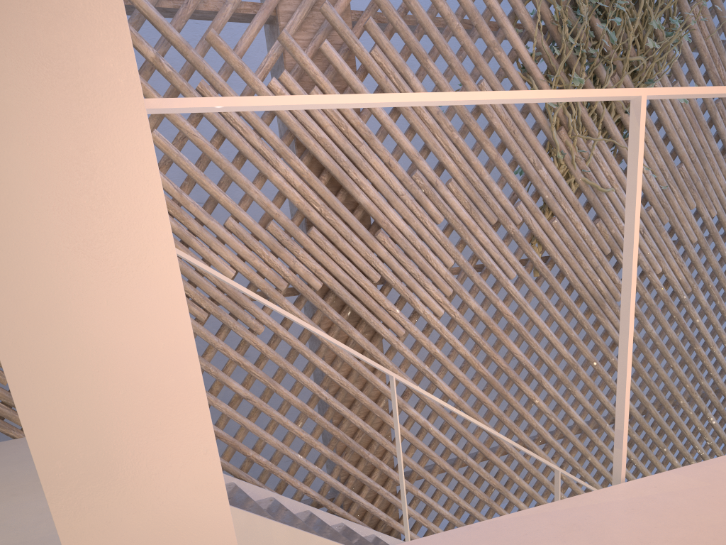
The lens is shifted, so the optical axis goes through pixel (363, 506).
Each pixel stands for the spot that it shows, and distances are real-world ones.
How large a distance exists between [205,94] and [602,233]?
1.64 metres

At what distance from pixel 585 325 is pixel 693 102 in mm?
1005

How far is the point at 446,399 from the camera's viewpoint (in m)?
2.36

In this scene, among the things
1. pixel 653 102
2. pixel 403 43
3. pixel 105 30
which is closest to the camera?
pixel 105 30

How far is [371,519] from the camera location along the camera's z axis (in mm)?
2403

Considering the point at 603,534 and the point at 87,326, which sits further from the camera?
the point at 603,534

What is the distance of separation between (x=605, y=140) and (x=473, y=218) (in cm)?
58

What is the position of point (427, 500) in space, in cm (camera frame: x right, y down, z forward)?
(26, -3, 239)

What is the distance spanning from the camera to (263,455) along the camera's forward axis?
364 cm

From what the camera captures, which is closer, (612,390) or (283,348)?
(612,390)

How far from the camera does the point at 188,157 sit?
301cm

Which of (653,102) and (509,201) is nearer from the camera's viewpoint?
(509,201)

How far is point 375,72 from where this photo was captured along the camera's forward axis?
183 centimetres

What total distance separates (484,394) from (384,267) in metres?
0.66

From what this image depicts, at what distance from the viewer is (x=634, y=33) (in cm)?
217

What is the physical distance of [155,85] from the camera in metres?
2.87

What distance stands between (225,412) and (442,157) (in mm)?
1154

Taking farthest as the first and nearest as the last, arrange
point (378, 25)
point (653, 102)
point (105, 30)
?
1. point (653, 102)
2. point (378, 25)
3. point (105, 30)

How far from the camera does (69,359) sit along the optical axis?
18.5 inches

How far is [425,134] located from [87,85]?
185cm

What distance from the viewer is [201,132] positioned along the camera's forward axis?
3.00 meters

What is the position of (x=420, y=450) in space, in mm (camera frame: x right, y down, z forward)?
(229, -226, 2314)

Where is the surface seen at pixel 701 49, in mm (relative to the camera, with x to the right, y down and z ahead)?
(1387, -1875, 2391)
